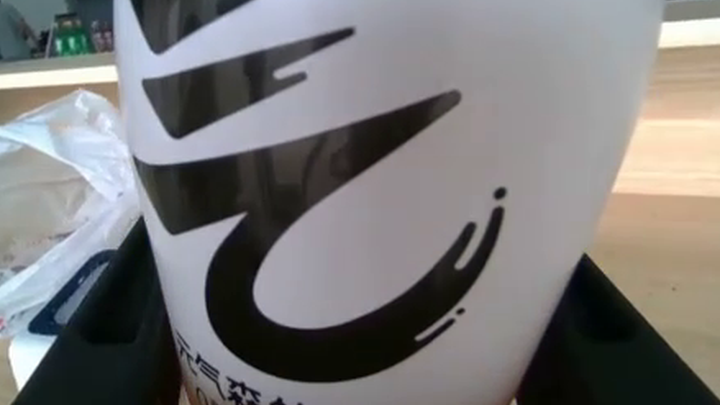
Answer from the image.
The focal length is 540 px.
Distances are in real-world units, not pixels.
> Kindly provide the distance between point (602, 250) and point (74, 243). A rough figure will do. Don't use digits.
Four hundred thirty-six millimetres.
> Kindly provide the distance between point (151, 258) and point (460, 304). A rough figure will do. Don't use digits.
Fifty-five millimetres.
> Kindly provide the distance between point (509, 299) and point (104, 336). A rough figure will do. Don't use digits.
Fifty-nine millimetres.
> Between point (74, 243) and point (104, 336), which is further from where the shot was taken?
Point (74, 243).
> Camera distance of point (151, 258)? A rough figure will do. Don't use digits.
Ninety-three millimetres.
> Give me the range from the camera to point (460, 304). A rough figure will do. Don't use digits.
Sixty-nine millimetres.
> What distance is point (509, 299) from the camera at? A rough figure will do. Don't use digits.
Seventy-two millimetres.
